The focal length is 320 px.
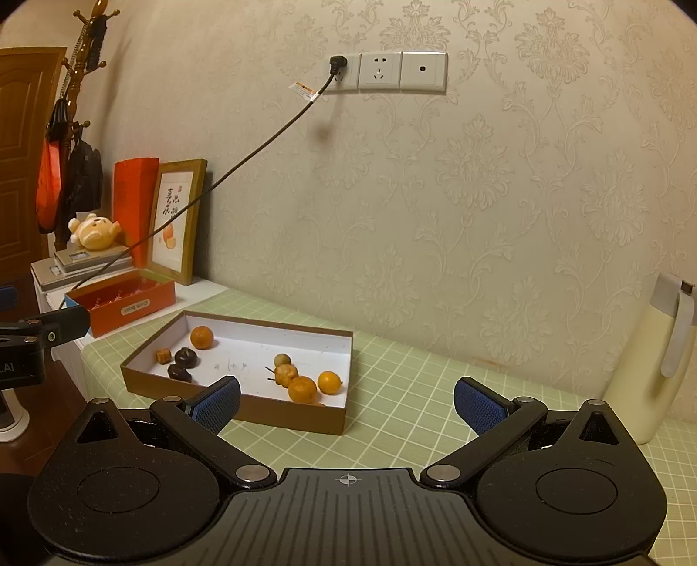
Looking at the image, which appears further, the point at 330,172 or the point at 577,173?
the point at 330,172

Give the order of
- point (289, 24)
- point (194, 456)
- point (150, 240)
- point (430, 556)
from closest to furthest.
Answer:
point (430, 556)
point (194, 456)
point (289, 24)
point (150, 240)

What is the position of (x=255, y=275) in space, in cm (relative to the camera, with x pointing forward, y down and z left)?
(80.7, -6.4, 23.5)

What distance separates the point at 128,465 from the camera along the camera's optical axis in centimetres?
5.0

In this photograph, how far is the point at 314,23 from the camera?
540 mm

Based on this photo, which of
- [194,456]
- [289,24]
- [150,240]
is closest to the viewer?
[194,456]

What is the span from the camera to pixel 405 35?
47.3 centimetres

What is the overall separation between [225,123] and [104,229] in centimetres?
55.4

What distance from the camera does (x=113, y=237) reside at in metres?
0.90

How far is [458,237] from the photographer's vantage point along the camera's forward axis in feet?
1.82

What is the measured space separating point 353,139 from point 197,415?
2.032 feet

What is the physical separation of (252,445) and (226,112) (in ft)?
2.62

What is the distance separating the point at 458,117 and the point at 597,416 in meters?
0.57

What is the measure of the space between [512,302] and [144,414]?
0.58m

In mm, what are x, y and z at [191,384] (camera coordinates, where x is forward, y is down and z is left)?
(373, 107, 200)

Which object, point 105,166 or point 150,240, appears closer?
point 150,240

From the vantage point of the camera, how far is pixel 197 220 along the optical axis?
864 millimetres

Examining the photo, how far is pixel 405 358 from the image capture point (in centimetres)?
58.5

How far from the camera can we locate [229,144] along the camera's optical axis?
74.2 cm

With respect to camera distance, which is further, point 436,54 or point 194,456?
point 436,54

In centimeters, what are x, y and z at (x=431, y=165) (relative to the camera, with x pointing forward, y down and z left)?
(54.1, -24.5, -15.0)

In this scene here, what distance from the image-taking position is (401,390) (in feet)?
1.62

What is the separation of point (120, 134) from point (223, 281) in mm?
942
